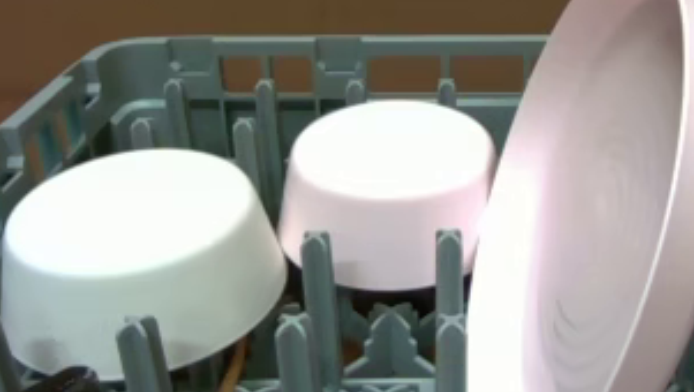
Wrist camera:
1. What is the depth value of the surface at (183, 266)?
It's 298 mm away.
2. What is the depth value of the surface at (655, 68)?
It's 245 mm away.
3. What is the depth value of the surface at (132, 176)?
It's 349 mm away.
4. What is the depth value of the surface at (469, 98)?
It's 478 mm away.
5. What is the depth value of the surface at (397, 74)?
It's 496 mm away.
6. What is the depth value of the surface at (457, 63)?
It's 479 mm away.
